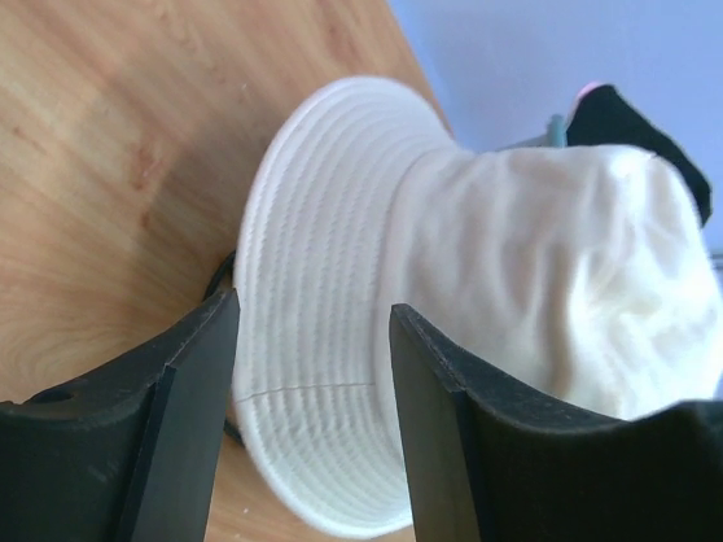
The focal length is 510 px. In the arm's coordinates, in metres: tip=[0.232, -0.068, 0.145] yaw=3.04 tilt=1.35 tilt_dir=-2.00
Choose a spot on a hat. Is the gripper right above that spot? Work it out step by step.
Hat: at (557, 262)
Where the gripper would land: (52, 337)
Offset right in the image ≈ 0.065 m
Offset up in the image ≈ 0.023 m
Image right, in the arm's axes = (cos(yaw), sin(yaw)) = (cos(3.04), sin(3.04)) = (-0.995, 0.101)
Image up, in the arm's axes = (-sin(yaw), cos(yaw)) = (-0.101, -0.995)
Move = offset right × image right + offset up × image up = 0.065 × (-0.995, 0.101) + 0.023 × (-0.101, -0.995) = (-0.067, -0.016) m
Goal = tip + move = (0.232, -0.068) + (-0.067, -0.016) = (0.165, -0.084) m
Length of the move = √((-0.067)² + (-0.016)²) = 0.069 m
Lined up (within 0.02 m)? 0.069 ≥ 0.02, so no
